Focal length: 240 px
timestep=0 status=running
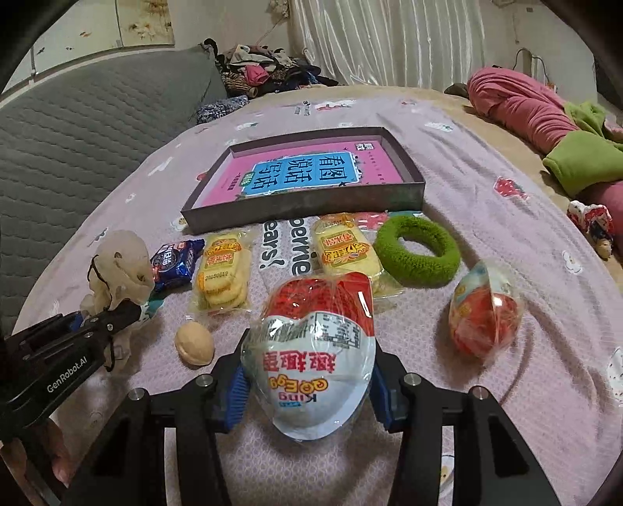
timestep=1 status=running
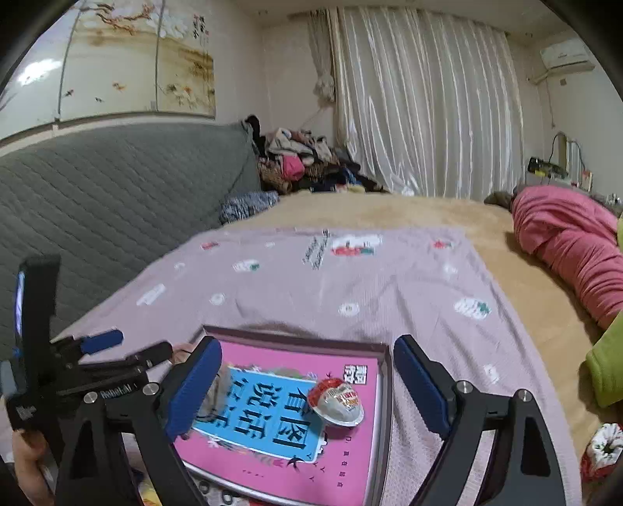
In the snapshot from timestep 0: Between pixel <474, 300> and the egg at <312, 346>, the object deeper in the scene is pixel <474, 300>.
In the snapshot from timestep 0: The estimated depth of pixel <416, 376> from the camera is 8 centimeters.
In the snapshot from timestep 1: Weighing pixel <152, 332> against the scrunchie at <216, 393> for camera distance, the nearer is the scrunchie at <216, 393>.
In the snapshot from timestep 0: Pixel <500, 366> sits 12 centimeters from the camera.
